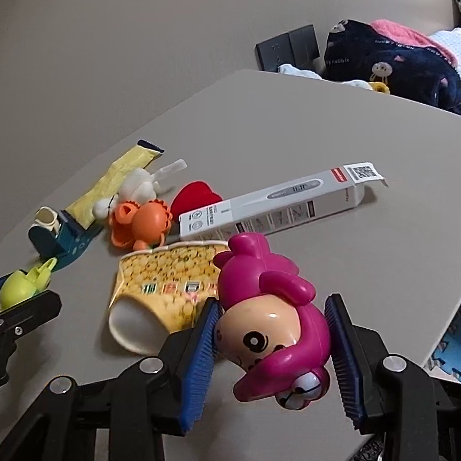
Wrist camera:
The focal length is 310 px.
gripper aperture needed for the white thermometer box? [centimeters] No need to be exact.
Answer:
3 cm
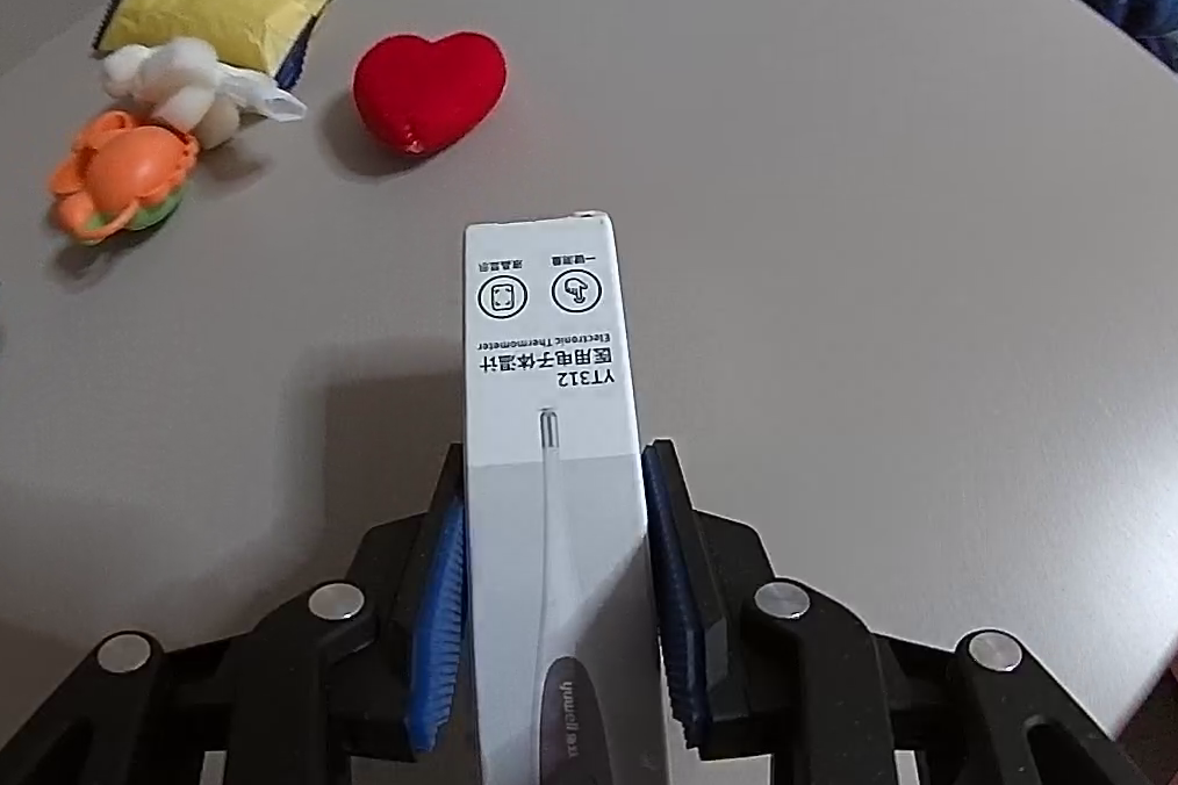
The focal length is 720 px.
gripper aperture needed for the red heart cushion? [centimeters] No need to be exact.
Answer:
5 cm
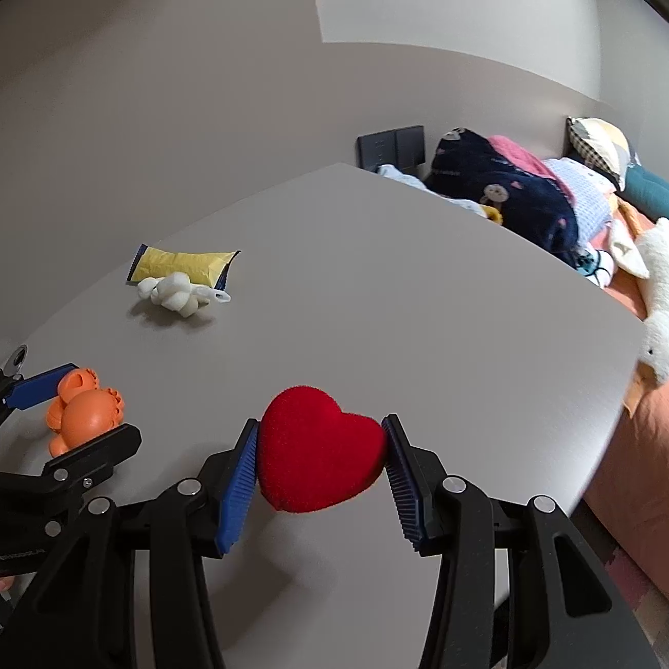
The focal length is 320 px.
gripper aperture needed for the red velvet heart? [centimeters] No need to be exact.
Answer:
4 cm
